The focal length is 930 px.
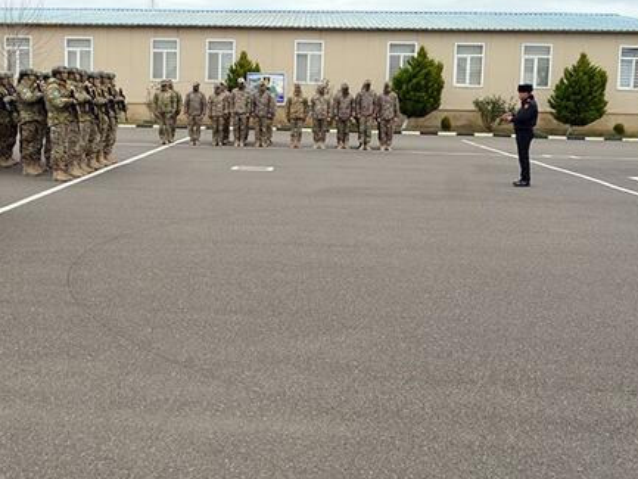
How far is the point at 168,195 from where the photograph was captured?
13306mm

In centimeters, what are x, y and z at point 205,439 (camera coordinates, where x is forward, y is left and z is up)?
(413, 51, -89)

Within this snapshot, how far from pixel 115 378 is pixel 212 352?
732mm

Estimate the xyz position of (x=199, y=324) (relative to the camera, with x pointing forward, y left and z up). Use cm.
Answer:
(609, 79, -56)

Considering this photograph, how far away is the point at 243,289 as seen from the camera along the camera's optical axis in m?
7.26

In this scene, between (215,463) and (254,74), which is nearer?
(215,463)

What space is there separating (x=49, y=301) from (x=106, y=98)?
36.9 feet

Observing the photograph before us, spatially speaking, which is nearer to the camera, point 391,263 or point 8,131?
point 391,263

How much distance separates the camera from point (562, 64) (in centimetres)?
3826

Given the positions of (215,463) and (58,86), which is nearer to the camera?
(215,463)

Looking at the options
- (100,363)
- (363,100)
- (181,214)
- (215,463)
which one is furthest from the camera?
(363,100)

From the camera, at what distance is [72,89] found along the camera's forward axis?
46.9ft

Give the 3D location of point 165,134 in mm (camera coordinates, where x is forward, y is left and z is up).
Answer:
(24315, 4076, 2788)

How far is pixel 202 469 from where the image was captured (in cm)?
382

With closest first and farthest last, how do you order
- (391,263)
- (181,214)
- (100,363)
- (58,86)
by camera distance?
(100,363)
(391,263)
(181,214)
(58,86)

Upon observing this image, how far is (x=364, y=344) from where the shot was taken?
5.83 metres

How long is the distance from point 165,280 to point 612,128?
33518 mm

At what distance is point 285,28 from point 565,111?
11.3 metres

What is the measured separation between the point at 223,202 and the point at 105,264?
4789mm

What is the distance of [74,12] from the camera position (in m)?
44.1

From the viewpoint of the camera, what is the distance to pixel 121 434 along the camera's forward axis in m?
4.13

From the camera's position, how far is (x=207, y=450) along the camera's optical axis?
4017 millimetres

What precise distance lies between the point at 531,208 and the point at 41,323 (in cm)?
867
